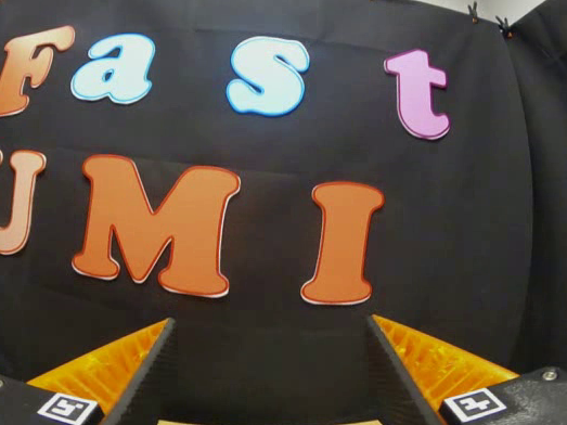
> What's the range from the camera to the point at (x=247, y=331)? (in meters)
0.690 m.
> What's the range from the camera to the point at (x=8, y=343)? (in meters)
0.685 m.
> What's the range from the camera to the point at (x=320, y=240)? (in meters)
0.715 m.
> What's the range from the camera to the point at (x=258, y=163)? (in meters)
0.721 m.
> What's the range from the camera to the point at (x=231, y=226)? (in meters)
0.708 m.
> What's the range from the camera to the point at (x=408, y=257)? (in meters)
0.720 m.
